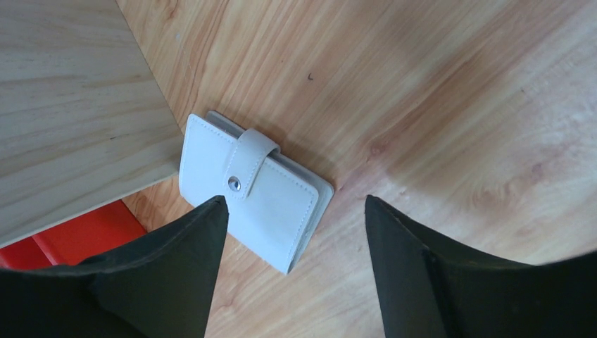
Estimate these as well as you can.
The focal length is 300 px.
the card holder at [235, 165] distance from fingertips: 5 centimeters.
